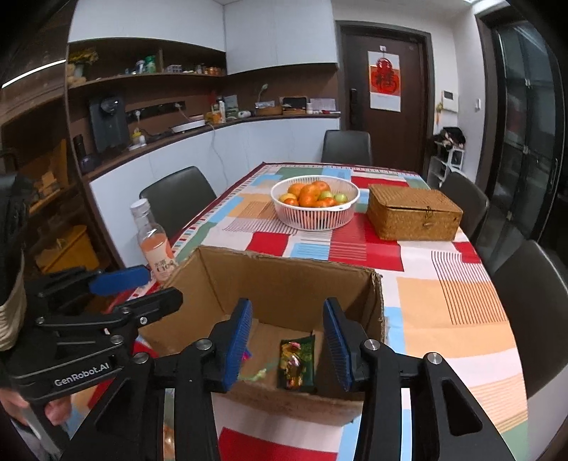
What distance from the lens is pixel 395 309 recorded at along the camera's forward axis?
0.351 m

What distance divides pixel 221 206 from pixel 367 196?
0.521 metres

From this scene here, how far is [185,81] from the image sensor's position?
4.636 feet

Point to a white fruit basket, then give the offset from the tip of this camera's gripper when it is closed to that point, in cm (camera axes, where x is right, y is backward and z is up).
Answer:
(316, 202), offset (7.5, -43.5, 14.7)

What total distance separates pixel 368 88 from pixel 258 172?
173.3cm

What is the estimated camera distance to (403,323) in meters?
0.325

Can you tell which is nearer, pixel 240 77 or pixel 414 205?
pixel 414 205

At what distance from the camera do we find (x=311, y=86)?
173.2cm

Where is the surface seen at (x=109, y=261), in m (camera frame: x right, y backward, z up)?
(-0.956, -0.894, -0.093)

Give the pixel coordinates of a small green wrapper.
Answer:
(257, 374)

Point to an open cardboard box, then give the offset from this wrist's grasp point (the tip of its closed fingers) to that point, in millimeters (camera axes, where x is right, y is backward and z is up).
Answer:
[284,283], offset (-5, -146, -13)

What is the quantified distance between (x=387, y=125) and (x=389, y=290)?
7.344ft

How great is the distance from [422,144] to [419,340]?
2.343 metres

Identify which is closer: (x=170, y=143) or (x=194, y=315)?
(x=194, y=315)

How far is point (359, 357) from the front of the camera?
0.072m

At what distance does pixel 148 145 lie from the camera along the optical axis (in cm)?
98.7

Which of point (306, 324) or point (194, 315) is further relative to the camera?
point (306, 324)

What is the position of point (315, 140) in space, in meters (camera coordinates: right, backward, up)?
(0.251, -1.815, 0.940)

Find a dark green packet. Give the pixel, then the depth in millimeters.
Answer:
[298,363], 269 millimeters

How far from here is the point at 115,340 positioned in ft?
0.256

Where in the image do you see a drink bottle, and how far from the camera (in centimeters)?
(156, 244), 38.1 centimeters

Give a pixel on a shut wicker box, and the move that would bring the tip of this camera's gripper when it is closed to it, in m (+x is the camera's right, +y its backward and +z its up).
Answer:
(413,212), offset (0.308, -0.340, 0.114)

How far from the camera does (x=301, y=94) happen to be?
1805 mm
